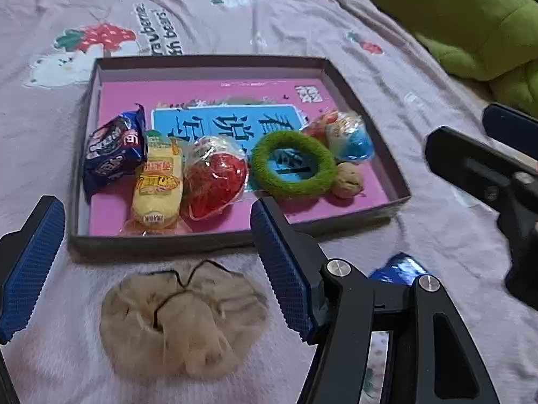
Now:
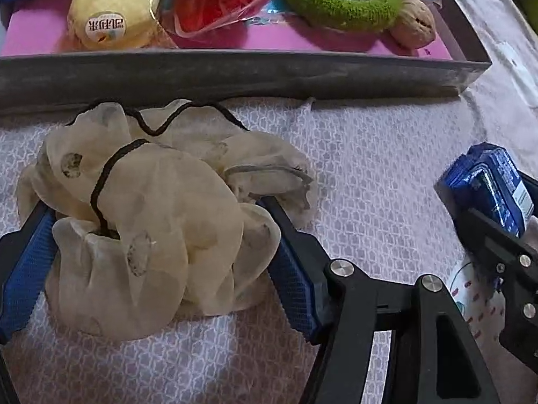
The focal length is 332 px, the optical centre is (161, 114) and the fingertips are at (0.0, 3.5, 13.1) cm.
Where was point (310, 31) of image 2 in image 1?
[272, 201]
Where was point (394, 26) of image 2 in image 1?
[331, 188]
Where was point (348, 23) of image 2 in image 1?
[293, 197]
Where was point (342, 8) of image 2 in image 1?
[289, 189]
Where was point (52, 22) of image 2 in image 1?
[118, 204]
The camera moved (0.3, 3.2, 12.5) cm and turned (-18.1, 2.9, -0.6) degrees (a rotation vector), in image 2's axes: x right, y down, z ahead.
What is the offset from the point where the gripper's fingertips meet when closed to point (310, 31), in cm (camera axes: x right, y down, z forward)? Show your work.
Same point in image 1: (272, 201)
Lens distortion: too large to triangulate
Depth ≈ 15.9 cm
Right of the camera ≈ 7.9 cm
Down from the camera ≈ -4.4 cm
Offset = (right, down, depth) − fingertips = (7.9, -4.4, 15.9) − (0.0, 3.5, 13.1) = (7.9, -7.9, 2.8) cm
Between the fingers? no
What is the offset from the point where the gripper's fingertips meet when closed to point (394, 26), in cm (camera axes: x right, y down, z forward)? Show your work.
Same point in image 1: (331, 188)
Lens distortion: too large to triangulate
Depth ≈ 15.4 cm
Right of the camera ≈ 13.7 cm
Down from the camera ≈ -5.2 cm
Offset = (right, down, depth) − fingertips = (13.7, -5.2, 15.4) − (0.0, 3.5, 13.1) = (13.7, -8.7, 2.3) cm
Between the fingers? no
